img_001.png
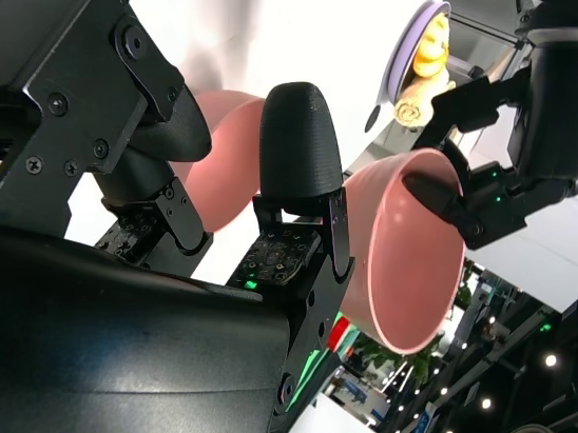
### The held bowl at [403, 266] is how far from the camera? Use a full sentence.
The image puts the held bowl at [403, 266] at a depth of 33 centimeters.

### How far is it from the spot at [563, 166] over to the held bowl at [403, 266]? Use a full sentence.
Between the spot at [563, 166] and the held bowl at [403, 266], the distance is 14 centimeters.

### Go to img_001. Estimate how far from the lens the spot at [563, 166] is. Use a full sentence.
Looking through the camera, the spot at [563, 166] is about 24 centimeters away.

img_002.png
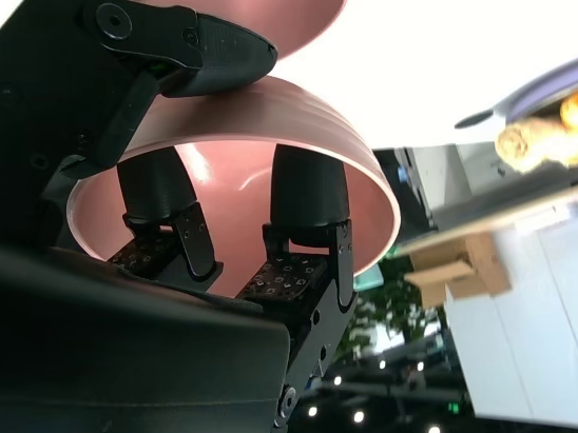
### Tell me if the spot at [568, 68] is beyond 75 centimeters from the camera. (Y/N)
N

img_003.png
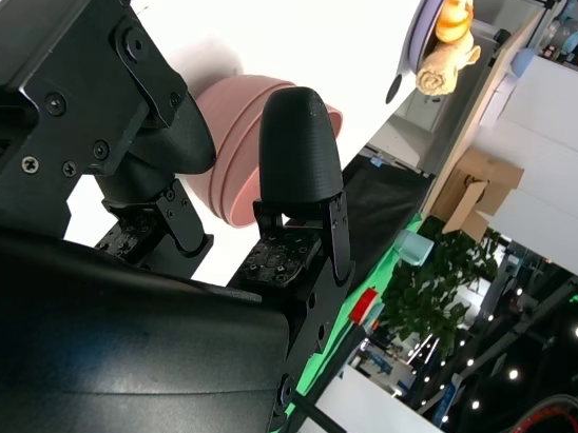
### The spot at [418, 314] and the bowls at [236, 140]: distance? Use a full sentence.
The Euclidean distance from the spot at [418, 314] to the bowls at [236, 140] measures 375 centimeters.

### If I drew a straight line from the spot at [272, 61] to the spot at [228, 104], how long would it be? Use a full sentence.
Taking depth into account, the spot at [272, 61] and the spot at [228, 104] are 11 centimeters apart.

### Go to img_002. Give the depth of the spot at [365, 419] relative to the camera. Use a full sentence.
The camera sees the spot at [365, 419] at a depth of 422 centimeters.

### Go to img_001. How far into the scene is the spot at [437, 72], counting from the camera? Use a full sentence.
The spot at [437, 72] has a depth from the camera of 71 centimeters.

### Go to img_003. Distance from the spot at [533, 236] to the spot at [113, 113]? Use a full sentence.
The distance separating the spot at [113, 113] and the spot at [533, 236] is roughly 242 centimeters.

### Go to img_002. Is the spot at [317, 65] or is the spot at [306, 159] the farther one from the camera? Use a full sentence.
Between the spot at [317, 65] and the spot at [306, 159], the greater distance from the camera belongs to the spot at [317, 65].

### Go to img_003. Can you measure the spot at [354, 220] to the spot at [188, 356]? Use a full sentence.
Measured point to point, the spot at [354, 220] and the spot at [188, 356] are 103 centimeters apart.

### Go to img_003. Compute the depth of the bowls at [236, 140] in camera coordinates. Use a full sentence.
From the lens, the bowls at [236, 140] are about 30 centimeters away.

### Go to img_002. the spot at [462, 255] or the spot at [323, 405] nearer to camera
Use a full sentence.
Comparing the spot at [462, 255] with the spot at [323, 405], the nearer to the camera is the spot at [462, 255].

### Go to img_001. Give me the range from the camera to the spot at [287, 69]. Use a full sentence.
The depth of the spot at [287, 69] is 43 centimeters.

